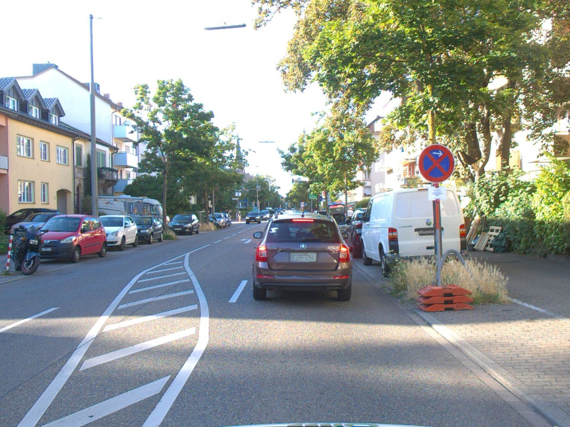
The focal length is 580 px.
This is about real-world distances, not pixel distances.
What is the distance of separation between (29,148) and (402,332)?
132 feet

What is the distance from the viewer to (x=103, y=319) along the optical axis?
8.25 metres

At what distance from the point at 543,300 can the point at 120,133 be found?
187ft

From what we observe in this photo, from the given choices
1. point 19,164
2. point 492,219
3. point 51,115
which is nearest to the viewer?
point 492,219

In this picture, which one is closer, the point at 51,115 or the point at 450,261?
the point at 450,261

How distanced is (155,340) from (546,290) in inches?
280

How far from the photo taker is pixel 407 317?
341 inches

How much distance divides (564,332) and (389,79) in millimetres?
6779

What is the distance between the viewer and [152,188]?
56.5 m

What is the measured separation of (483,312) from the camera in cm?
858

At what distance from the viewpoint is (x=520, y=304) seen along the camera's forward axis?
9283 mm

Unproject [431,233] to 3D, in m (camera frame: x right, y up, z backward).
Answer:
(3.17, -0.42, -12.40)

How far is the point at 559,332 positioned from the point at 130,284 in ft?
29.1

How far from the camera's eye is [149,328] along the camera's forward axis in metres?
7.68

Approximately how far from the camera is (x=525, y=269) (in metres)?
13.4

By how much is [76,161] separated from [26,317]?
44.2 m

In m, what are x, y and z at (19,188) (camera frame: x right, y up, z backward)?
(-18.29, 1.68, -40.22)

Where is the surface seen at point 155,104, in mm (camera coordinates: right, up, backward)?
(-7393, 5928, -33008)

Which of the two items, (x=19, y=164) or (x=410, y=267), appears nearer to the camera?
(x=410, y=267)

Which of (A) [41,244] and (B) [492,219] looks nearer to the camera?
(A) [41,244]

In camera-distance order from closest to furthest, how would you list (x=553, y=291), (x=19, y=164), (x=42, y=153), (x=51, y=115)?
(x=553, y=291), (x=19, y=164), (x=42, y=153), (x=51, y=115)

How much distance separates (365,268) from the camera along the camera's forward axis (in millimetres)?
15675

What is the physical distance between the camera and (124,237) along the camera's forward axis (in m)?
25.5
